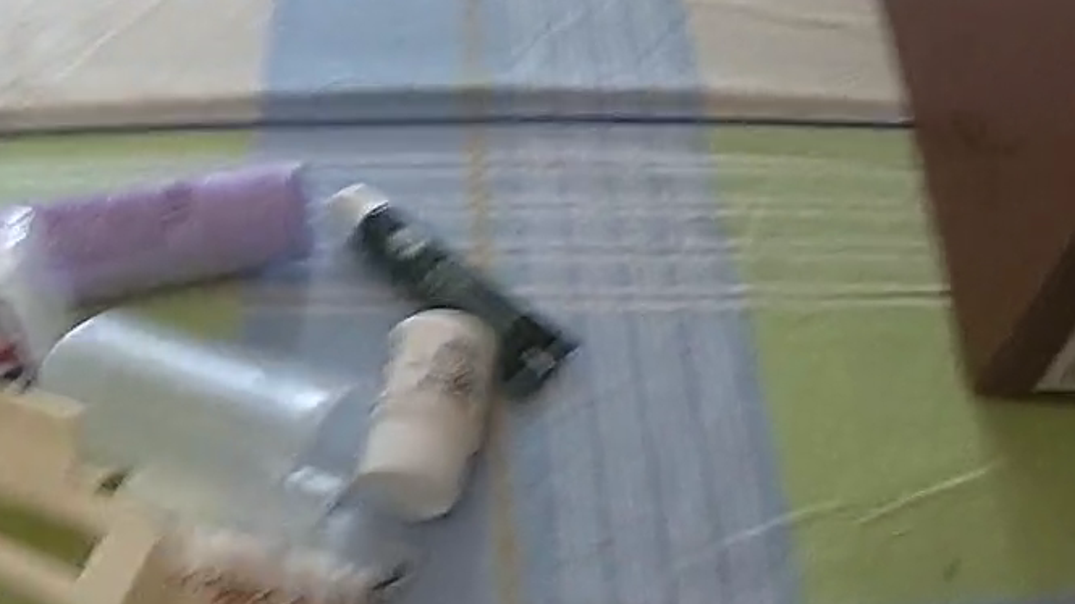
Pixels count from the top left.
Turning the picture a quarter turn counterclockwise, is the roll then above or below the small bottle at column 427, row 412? below
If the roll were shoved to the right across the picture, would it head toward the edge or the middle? the middle
